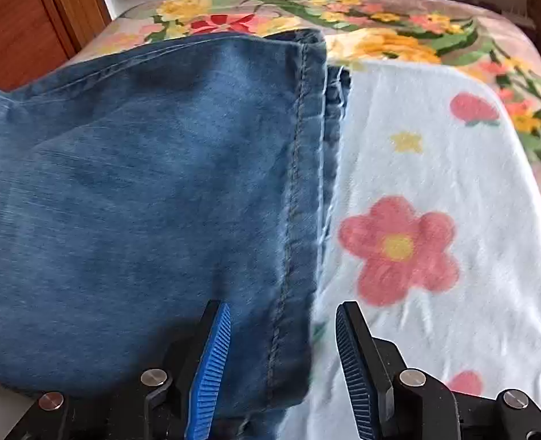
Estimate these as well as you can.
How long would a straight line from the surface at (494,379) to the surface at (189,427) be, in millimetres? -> 125 mm
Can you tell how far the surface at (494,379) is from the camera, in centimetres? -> 11.9 cm
